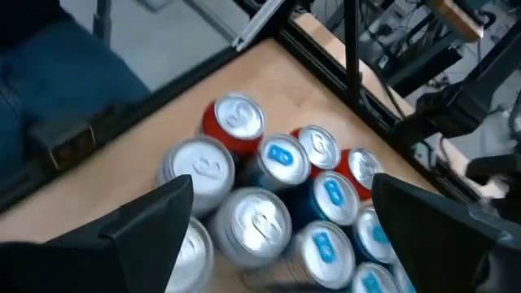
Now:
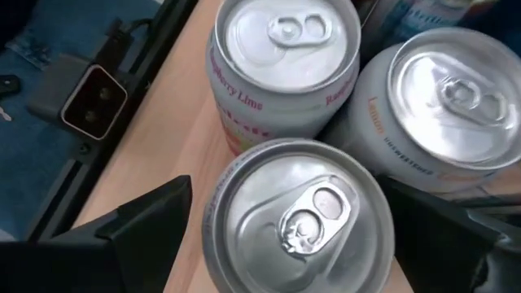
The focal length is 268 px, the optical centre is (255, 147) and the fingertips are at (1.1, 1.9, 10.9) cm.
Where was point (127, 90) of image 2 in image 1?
[93, 142]
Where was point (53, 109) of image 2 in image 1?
[47, 143]
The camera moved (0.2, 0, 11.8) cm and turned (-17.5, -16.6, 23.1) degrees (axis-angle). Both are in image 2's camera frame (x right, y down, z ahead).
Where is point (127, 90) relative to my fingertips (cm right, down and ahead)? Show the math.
Same point in image 1: (93, 142)
Lens distortion: small
Without the rotation = (93, 142) rotated by (17.5, 16.6, -23.1) degrees = (176, 109)
Shift in x = 176 - 127 = 49 px
Pixels from centre = 176 - 255 = -79 px
Depth = (focal length * move right - pixels from centre * move ahead) / shift = (268 * 0.2 - (-79) * 11.8) / 49 = (53.6 - (-932.2)) / 49 = 985.8 / 49 = 20.1 cm
Right of the camera = (x - centre x) * depth / focal length = (127 - 255) * 20.1 / 268 = -9.6 cm
Down from the camera = (y - centre y) * depth / focal length = (90 - 147) * 20.1 / 268 = -4.3 cm
From the fingertips = (right, down, depth) - fingertips = (-9.6, -4.3, 20.1) - (1.1, 1.9, 10.9) = (-10.7, -6.2, 9.2) cm
Would closing now pinch that exact spot? no
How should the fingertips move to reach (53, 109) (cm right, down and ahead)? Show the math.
Same point in image 1: (47, 143)
Lens distortion: small
Without the rotation = (47, 143) rotated by (17.5, 16.6, -23.1) degrees = (146, 125)
Shift in x = 146 - 53 = 93 px
Pixels from centre = 146 - 255 = -109 px
Depth = (focal length * move right - pixels from centre * move ahead) / shift = (268 * 0.2 - (-109) * 11.8) / 93 = (53.6 - (-1286.2)) / 93 = 1339.8 / 93 = 14.4 cm
Right of the camera ~ -11.0 cm
Down from the camera ~ -2.1 cm
From the fingertips = (right, down, depth) - fingertips = (-11.0, -2.1, 14.4) - (1.1, 1.9, 10.9) = (-12.1, -4.0, 3.5) cm
Would closing now pinch that exact spot? no
